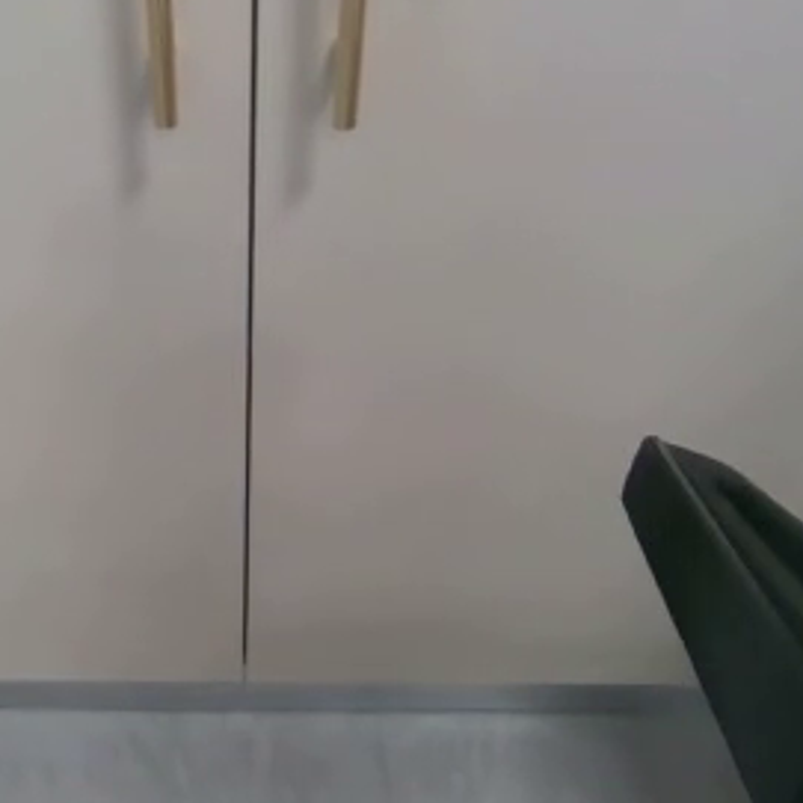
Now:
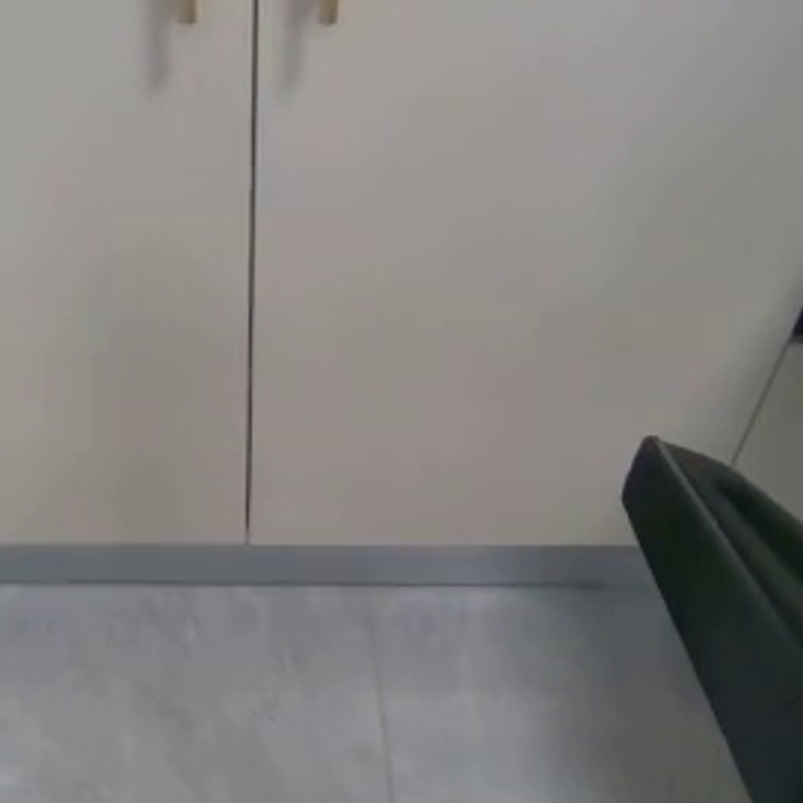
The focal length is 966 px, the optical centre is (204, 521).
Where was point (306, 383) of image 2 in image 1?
[314, 519]
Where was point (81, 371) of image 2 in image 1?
[47, 507]
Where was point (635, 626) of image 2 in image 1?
[685, 763]
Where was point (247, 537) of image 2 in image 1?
[244, 675]
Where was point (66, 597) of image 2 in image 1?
[40, 725]
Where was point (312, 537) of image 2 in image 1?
[319, 675]
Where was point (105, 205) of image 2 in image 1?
[70, 328]
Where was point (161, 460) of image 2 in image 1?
[144, 598]
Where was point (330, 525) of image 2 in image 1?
[340, 663]
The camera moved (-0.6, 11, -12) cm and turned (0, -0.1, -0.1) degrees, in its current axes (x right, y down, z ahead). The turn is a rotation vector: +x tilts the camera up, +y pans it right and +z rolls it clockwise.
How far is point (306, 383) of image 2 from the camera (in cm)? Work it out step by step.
Match in image 1: (314, 519)
Lens distortion: small
Corrected for the turn = (314, 519) rotated by (0, 0.1, 0.1) degrees = (316, 519)
Shift in y = 519 - 383 = 136 px
Pixels from centre = 519 - 521 = -2 px
Depth = (focal length * move down - pixels from centre * move ahead) / shift = (966 * 11 - (-2) * (-12)) / 136 = (10626 - 24) / 136 = 10602 / 136 = 78.0 cm
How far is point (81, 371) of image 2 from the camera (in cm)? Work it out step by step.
Match in image 1: (47, 507)
Lens distortion: small
Corrected for the turn = (47, 507) rotated by (0, 0.1, 0.1) degrees = (49, 507)
Shift in y = 507 - 371 = 136 px
Pixels from centre = 507 - 521 = -14 px
Depth = (focal length * move down - pixels from centre * move ahead) / shift = (966 * 11 - (-14) * (-12)) / 136 = (10626 - 168) / 136 = 10458 / 136 = 76.9 cm
